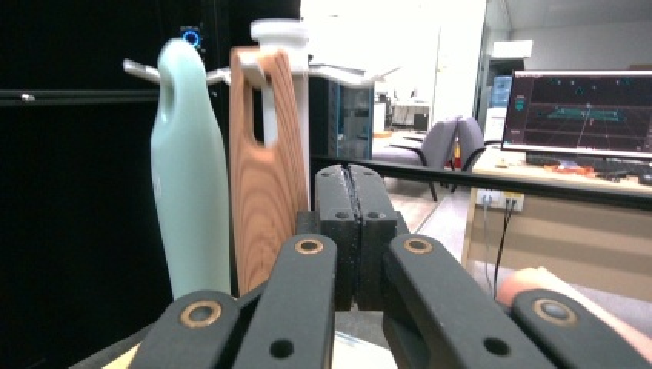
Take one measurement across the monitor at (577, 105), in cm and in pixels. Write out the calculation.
Physical size ~ 31.7 cm
Opposite edges: (577, 71), (577, 146)
Size in pixels = 146 - 71 = 75 px
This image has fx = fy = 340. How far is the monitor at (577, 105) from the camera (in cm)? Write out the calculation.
Depth = focal length * physical size / size in pixels = 340 * 31.7 / 75 = 143.7 cm
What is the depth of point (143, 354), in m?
0.049
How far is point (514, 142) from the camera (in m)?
1.526
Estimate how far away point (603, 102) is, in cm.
137.2
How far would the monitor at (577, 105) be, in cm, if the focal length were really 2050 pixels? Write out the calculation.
Depth = focal length * physical size / size in pixels = 2050 * 31.7 / 75 = 866.5 cm
